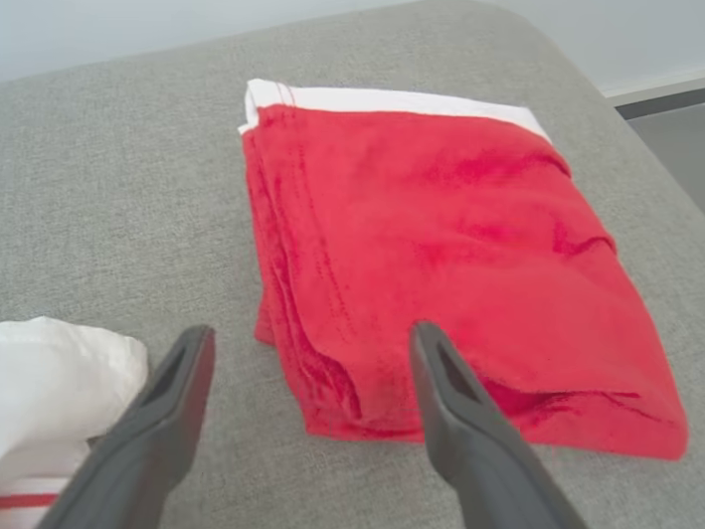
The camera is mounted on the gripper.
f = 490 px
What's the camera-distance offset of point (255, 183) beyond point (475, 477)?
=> 5.1 inches
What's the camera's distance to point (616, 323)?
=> 7.5 inches
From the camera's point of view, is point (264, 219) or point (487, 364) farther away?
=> point (264, 219)
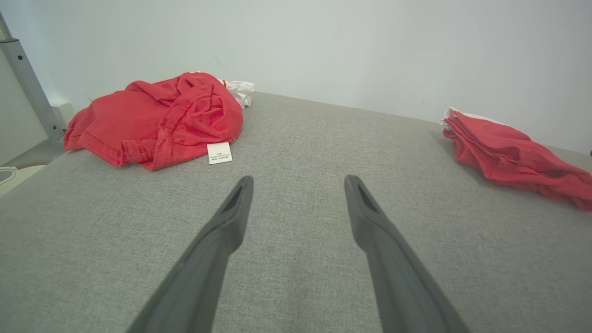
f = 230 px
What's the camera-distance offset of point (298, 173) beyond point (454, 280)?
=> 2.8 inches
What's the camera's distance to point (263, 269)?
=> 7.2 inches
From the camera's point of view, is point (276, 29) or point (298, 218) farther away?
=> point (276, 29)
